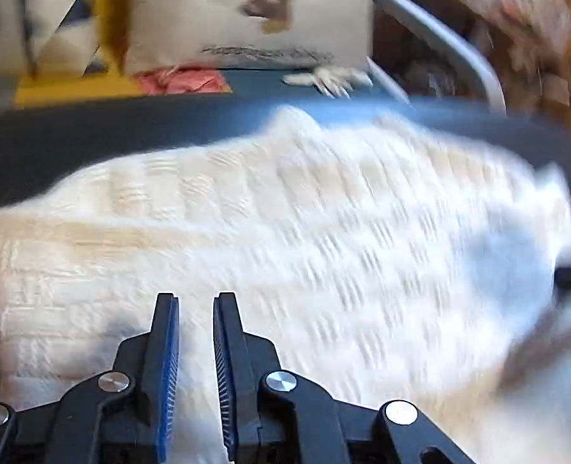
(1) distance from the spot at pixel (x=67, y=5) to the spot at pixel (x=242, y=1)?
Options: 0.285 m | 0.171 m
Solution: 0.285 m
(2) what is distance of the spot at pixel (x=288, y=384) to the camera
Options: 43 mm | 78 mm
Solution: 78 mm
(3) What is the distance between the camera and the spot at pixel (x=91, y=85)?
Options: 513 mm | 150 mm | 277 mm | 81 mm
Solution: 513 mm
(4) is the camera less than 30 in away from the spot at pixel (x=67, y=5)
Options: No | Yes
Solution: Yes
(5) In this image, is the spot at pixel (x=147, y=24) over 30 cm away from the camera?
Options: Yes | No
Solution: Yes
